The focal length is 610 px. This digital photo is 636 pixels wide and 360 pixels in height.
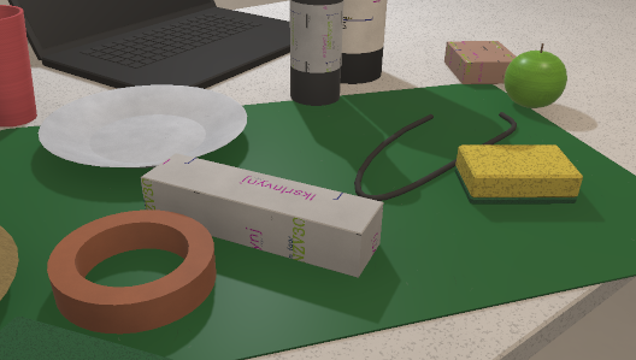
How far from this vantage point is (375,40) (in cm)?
77.5

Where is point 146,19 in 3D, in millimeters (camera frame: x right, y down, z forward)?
(-266, -248, 962)

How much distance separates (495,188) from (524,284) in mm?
112

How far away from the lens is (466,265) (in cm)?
45.4

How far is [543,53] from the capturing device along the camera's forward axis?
701mm

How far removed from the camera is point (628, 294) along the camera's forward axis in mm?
1622

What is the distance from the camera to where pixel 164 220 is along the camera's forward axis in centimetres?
45.5

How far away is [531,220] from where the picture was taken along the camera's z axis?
510 millimetres

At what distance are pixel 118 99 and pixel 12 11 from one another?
0.444ft

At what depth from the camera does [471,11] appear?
1.135m

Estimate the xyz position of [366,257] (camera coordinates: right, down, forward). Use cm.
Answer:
(3.6, 5.7, 44.6)

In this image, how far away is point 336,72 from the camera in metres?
0.714

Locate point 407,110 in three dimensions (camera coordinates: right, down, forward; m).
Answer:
(0.105, -0.081, 0.714)

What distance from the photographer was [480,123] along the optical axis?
685mm
